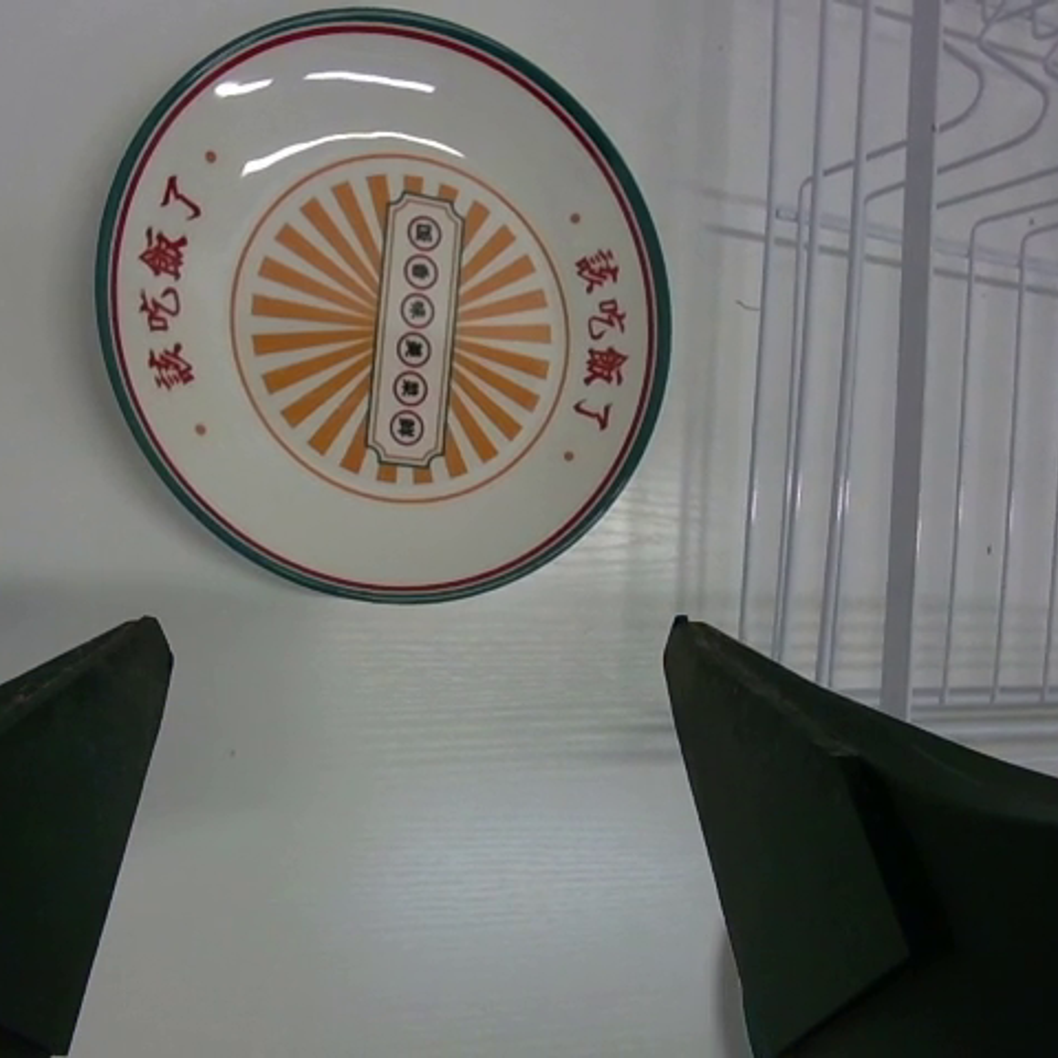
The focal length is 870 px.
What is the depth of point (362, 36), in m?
0.290
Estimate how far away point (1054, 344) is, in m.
0.414
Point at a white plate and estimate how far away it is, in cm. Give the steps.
Pixel: (382, 287)
Endpoints: (98, 306), (666, 306)
Span in pixels = 666 − 98 = 568 px
True span ≈ 19.8 cm
Depth = focal length × true span ÷ span in pixels = 870 × 19.8 ÷ 568 = 30.3 cm
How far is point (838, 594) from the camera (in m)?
0.376
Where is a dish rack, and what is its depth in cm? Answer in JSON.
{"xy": [944, 552], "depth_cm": 39.5}
